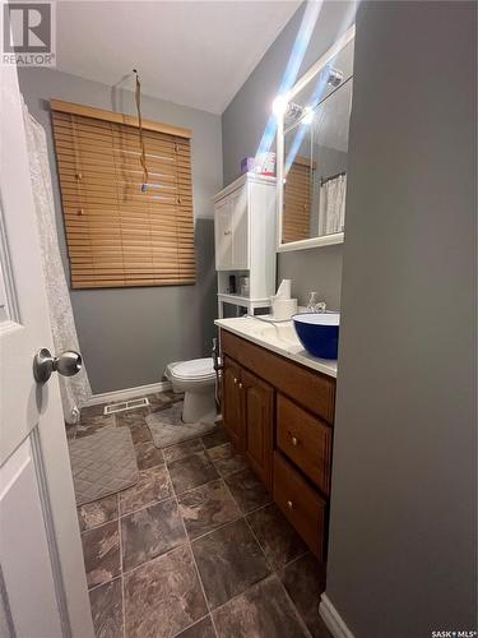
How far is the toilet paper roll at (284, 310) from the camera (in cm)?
153.4
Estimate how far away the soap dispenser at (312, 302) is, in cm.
140.2
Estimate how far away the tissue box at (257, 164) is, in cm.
162.8
